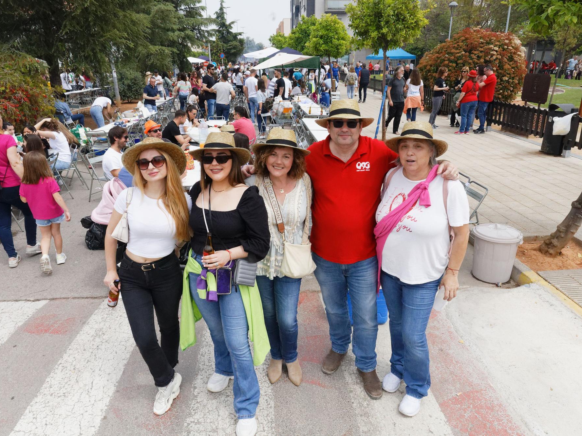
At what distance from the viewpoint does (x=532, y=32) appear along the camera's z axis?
5123mm

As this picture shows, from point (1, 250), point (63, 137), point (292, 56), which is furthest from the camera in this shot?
point (292, 56)

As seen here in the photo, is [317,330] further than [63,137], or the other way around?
[63,137]

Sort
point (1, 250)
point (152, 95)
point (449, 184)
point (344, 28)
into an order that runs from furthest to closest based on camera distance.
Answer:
point (344, 28)
point (152, 95)
point (1, 250)
point (449, 184)

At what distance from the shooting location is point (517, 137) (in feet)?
40.2

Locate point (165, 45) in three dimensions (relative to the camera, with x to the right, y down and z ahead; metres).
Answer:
(-9.19, -12.65, 29.83)

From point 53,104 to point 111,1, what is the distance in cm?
514

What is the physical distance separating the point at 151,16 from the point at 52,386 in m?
25.3

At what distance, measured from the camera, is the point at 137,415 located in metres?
2.93

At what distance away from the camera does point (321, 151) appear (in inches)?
113

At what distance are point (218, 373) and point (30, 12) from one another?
1507cm

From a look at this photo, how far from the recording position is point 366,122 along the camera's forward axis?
9.52ft

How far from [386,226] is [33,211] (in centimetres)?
437

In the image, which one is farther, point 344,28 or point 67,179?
point 344,28

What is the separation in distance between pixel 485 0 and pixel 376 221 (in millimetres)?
42881

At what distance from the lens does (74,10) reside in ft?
42.6

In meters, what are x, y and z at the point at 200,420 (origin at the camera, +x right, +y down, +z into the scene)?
(-0.64, 1.44, 2.89)

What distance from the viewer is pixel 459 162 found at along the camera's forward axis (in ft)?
32.2

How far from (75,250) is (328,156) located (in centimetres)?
454

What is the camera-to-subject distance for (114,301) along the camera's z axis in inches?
118

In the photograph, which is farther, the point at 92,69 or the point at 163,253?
the point at 92,69

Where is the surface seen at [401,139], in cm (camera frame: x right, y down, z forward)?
(71, -50, 263)

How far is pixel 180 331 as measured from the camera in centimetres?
291
